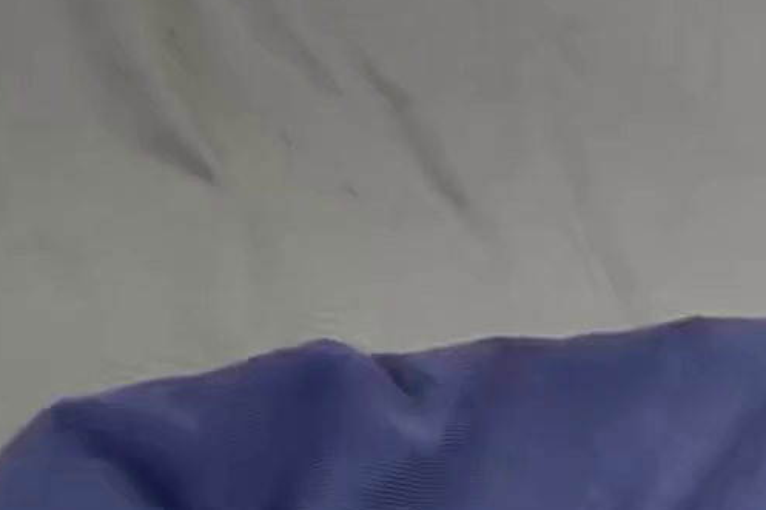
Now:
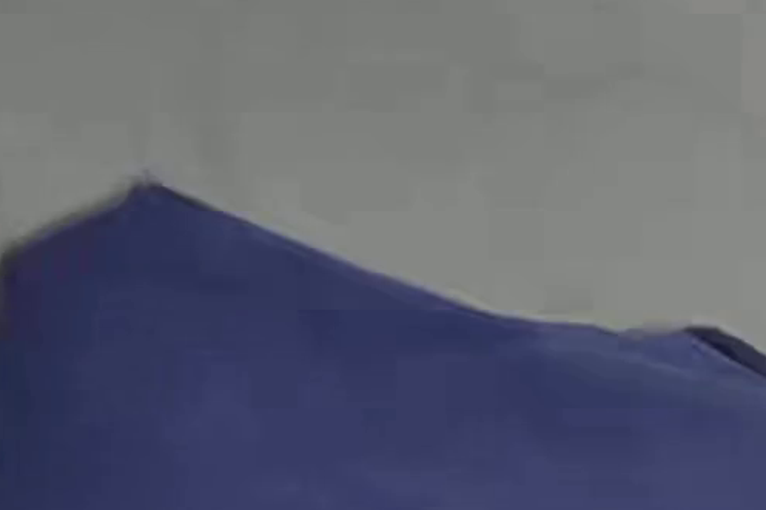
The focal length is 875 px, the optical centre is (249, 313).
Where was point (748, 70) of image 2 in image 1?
out of view
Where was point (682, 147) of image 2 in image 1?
out of view
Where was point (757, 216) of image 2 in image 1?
out of view
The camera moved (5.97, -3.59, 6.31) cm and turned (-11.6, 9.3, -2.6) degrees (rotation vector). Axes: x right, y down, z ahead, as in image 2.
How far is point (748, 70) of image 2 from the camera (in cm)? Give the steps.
Match in image 1: out of view, so can't triangulate
Estimated depth ≈ 30.5 cm
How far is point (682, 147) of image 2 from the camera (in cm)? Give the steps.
Match in image 1: out of view, so can't triangulate
Estimated depth ≈ 24.5 cm
